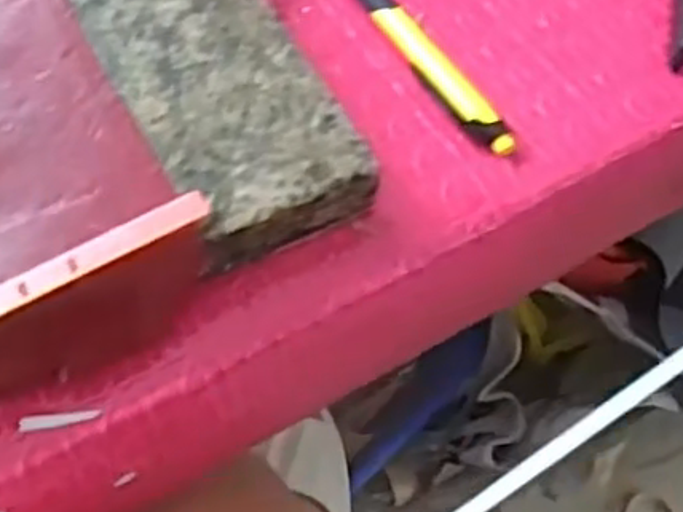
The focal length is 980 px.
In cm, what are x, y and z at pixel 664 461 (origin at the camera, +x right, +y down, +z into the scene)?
(33.3, 21.3, 105.6)

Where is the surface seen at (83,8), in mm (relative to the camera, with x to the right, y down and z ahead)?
(-91, -87, 334)

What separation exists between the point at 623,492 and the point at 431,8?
77.9 cm

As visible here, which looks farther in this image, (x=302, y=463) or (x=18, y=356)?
(x=302, y=463)

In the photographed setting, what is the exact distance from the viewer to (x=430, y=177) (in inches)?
13.37

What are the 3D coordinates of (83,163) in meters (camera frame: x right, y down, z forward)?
(-0.082, -0.029, 0.304)

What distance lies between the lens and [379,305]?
0.33 m

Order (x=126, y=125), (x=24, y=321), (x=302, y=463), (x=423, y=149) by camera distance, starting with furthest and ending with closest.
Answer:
1. (x=302, y=463)
2. (x=423, y=149)
3. (x=126, y=125)
4. (x=24, y=321)

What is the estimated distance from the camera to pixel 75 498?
30.6cm

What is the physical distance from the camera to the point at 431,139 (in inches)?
13.73

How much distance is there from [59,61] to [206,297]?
3.78 inches

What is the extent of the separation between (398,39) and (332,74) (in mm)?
27

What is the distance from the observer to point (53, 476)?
292 mm

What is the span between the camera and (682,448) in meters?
1.06

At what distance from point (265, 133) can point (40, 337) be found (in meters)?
0.10

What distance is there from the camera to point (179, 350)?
11.98 inches

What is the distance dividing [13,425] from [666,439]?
2.932 ft

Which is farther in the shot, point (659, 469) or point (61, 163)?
point (659, 469)

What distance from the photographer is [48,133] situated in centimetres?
31.0

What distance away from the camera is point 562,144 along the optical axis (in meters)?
0.35

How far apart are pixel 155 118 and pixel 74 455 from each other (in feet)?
0.36

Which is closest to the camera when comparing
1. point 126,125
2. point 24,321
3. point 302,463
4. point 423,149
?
point 24,321

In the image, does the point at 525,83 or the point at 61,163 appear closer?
the point at 61,163
